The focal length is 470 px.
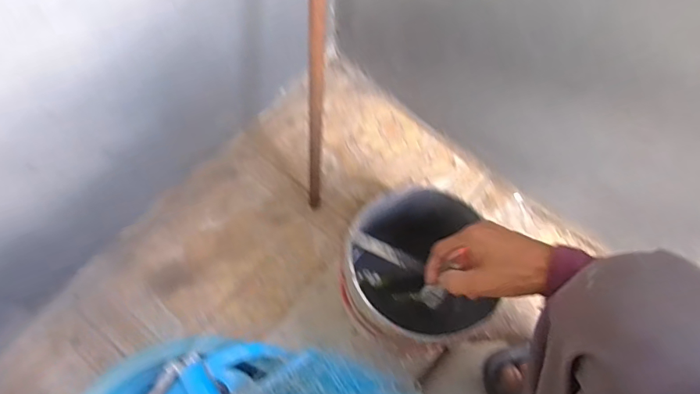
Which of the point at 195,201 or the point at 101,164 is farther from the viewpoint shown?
the point at 195,201

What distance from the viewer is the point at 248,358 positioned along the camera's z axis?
0.442 metres

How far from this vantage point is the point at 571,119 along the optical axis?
691 millimetres

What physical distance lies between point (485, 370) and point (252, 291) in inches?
15.33

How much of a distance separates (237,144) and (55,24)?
44.5cm

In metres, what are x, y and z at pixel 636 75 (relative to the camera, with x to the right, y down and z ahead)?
(0.340, -0.144, 0.564)

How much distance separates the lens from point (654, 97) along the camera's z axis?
571 mm

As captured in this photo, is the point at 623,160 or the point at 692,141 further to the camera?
the point at 623,160

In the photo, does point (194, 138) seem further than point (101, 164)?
Yes

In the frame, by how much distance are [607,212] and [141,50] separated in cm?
72.4

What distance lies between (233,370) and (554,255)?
0.312m

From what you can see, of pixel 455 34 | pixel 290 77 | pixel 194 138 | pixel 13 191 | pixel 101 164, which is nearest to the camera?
pixel 13 191

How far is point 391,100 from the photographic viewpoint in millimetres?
943

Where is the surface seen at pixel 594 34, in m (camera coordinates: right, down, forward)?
(0.289, -0.192, 0.559)

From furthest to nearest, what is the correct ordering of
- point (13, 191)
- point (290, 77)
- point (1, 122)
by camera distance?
1. point (290, 77)
2. point (13, 191)
3. point (1, 122)

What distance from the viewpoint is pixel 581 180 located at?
0.760 metres

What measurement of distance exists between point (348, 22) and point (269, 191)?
343 mm

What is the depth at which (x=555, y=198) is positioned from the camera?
828 mm

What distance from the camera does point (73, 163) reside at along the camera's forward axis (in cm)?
61.1

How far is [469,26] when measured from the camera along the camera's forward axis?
69.5 cm

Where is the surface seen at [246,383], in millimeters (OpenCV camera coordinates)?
(-95, 171, 435)

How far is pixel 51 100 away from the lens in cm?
52.1

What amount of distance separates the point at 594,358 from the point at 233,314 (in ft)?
2.047
